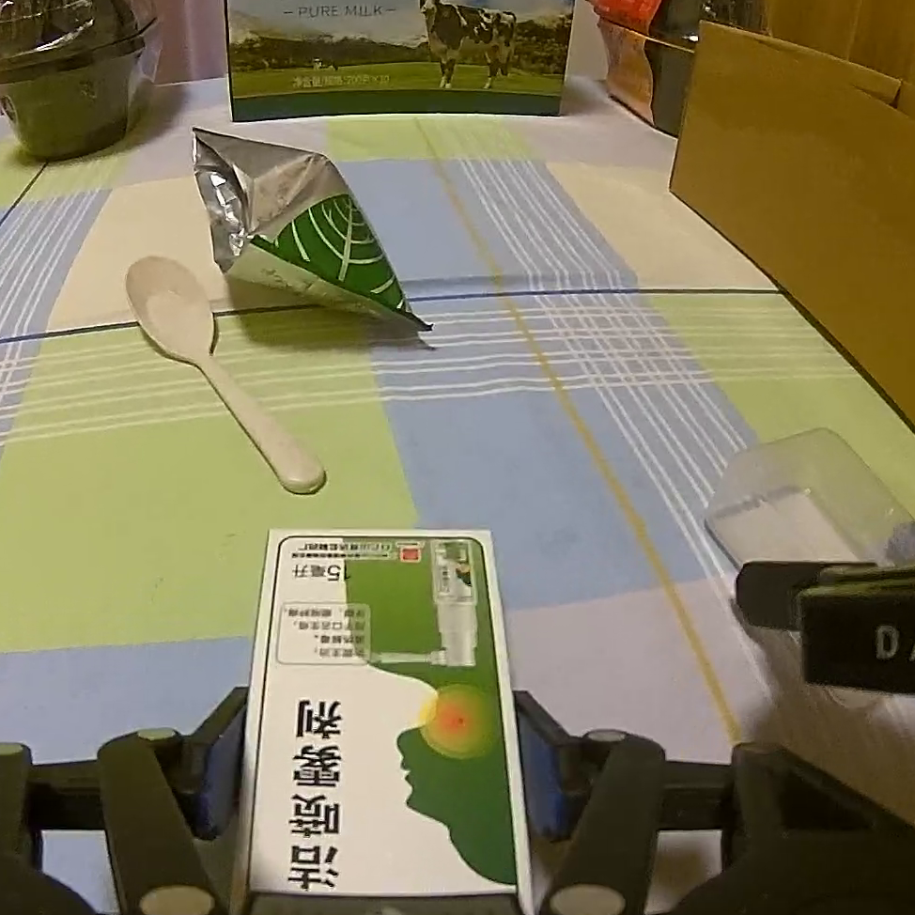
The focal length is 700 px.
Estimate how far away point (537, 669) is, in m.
0.183
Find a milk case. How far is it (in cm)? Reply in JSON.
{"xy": [397, 23], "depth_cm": 42.7}
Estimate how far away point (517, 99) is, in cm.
49.1
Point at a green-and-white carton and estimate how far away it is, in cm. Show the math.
Position in the image: (379, 652)
Opposite edges: (247, 718), (515, 720)
Size in pixels = √((515 - 247)² + (720 - 718)²) = 268 px
True size ≈ 5.2 cm
Distance from the camera = focal length · true size / size in pixels = 700 · 5.2 / 268 = 13.6 cm
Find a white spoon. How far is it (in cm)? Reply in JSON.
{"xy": [209, 370], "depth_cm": 26.6}
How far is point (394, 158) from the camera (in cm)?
42.0
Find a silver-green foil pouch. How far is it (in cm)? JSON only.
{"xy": [302, 227], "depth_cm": 26.1}
